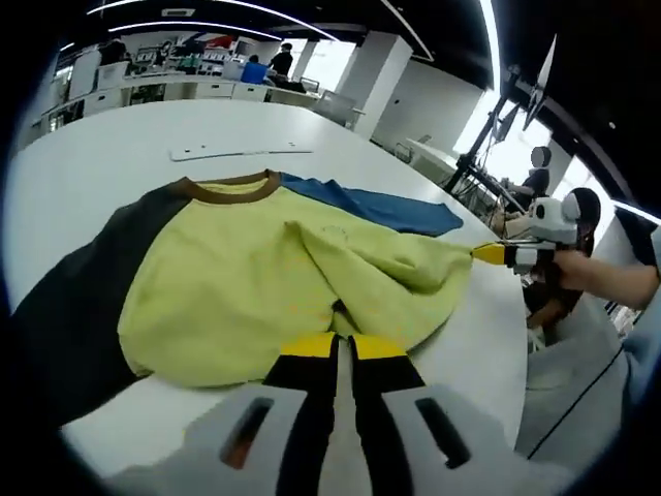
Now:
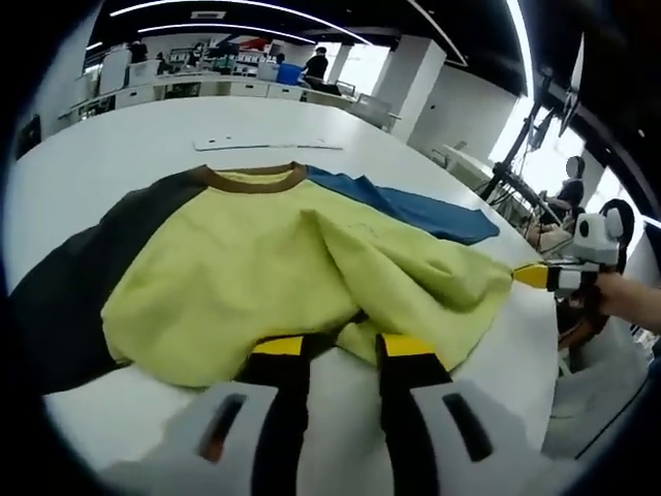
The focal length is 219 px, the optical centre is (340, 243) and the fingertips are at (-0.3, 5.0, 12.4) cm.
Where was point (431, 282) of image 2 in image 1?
[400, 275]
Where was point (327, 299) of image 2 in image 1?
[316, 299]
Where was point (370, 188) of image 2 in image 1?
[339, 191]
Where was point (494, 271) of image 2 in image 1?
[453, 254]
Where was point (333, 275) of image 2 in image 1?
[315, 275]
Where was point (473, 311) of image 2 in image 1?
[438, 292]
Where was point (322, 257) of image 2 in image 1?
[305, 261]
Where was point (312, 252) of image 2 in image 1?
[295, 257]
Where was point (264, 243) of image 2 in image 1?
[252, 251]
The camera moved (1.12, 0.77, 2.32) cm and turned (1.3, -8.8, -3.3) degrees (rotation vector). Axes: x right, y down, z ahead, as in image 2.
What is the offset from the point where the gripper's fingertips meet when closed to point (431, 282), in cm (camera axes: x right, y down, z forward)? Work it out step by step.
In image 1: (400, 275)
Lens distortion: small
Without the rotation = (400, 275) rotated by (-1.3, 8.8, 3.3) degrees = (436, 287)
Disparity in x = 436 − 431 = 5 px, too small to triangulate
Depth ≈ 15.9 cm
Right of the camera ≈ 7.1 cm
Down from the camera ≈ 3.1 cm
Offset = (right, down, depth) − fingertips = (7.1, 3.1, 15.9) − (-0.3, 5.0, 12.4) = (7.4, -1.9, 3.5) cm
Would the fingertips close on that exact spot? no
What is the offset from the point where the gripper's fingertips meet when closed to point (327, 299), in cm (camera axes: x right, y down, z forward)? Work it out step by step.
In image 1: (316, 299)
Lens distortion: small
Without the rotation = (316, 299) rotated by (-1.3, 8.8, 3.3) degrees = (346, 303)
Disparity in x = 346 − 327 = 19 px
Pixels from centre = 346 − 340 = 6 px
Depth = (focal length × move right − pixels from centre × move ahead) ÷ disparity = (219 × 1.12 − 6 × 2.32) ÷ 19 = (245.28 − 13.92) ÷ 19 = 231.36 ÷ 19 = 12.2 cm
Right of the camera = (x − centre x) × depth ÷ focal length = (327 − 340) × 12.2 ÷ 219 = -0.7 cm
Down from the camera = (y − centre y) × depth ÷ focal length = (299 − 243) × 12.2 ÷ 219 = 3.1 cm
Offset = (right, down, depth) − fingertips = (-0.7, 3.1, 12.2) − (-0.3, 5.0, 12.4) = (-0.4, -1.9, -0.2) cm
Would the fingertips close on that exact spot? no
